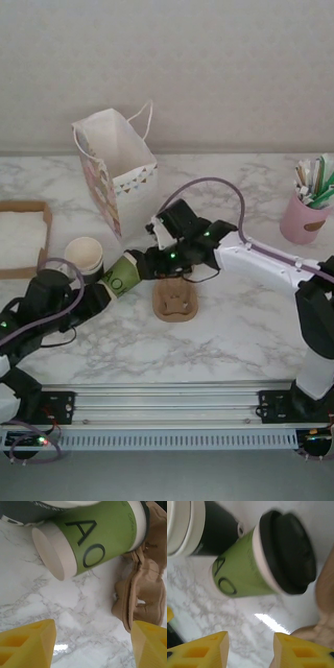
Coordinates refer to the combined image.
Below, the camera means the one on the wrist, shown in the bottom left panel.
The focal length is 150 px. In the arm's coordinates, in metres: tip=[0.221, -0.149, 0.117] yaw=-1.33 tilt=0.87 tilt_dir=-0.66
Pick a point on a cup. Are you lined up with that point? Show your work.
Cup: at (96, 532)
Spot straight below the gripper: (33, 604)
Gap right in the picture ≈ 0.034 m
Gap up in the picture ≈ 0.075 m
Picture right, in the arm's axes = (cos(yaw), sin(yaw)) = (cos(-1.33), sin(-1.33)) = (0.238, -0.971)
Picture up, in the arm's axes = (-sin(yaw), cos(yaw)) = (0.971, 0.238)
Move = gap right × picture right + gap up × picture up = 0.034 × (0.238, -0.971) + 0.075 × (0.971, 0.238) = (0.081, -0.015) m
Target = tip + move = (0.221, -0.149) + (0.081, -0.015) = (0.302, -0.164) m
Length of the move = √(0.081² + (-0.015)²) = 0.082 m
Lined up (within 0.02 m)? 0.082 ≥ 0.02, so no
